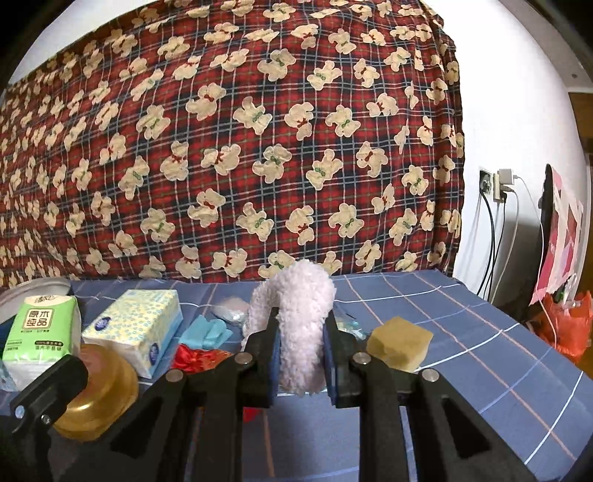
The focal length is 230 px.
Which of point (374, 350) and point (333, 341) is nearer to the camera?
point (333, 341)

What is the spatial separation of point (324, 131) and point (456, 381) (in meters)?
0.468

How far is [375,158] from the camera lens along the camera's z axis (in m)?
0.428

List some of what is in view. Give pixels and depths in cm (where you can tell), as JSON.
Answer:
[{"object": "fluffy lilac ring", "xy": [296, 323]}, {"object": "yellow sponge block", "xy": [400, 343], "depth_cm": 20.9}, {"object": "yellow-and-white tissue pack", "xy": [137, 326], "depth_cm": 19.1}, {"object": "green tissue pack", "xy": [39, 334]}, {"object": "turquoise cloth", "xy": [205, 332], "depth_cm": 26.3}]

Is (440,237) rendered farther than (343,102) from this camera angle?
Yes

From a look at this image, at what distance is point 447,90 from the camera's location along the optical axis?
376 mm

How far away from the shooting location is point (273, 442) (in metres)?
0.139

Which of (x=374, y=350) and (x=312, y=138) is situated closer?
(x=374, y=350)

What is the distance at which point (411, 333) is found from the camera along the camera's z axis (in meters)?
0.226

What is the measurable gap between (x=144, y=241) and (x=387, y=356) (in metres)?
0.469

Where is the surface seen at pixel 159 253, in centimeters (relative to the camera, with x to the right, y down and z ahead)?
(-29.0, -0.5, 40.8)

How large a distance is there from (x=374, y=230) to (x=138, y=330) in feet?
1.515

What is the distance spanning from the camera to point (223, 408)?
0.175 ft

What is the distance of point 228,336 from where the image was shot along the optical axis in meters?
0.279

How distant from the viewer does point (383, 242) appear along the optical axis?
0.499 m

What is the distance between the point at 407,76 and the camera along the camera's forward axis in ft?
1.210

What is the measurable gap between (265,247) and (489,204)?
2.307 feet

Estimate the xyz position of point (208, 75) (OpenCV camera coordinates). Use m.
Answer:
(-0.171, -0.339, 0.305)
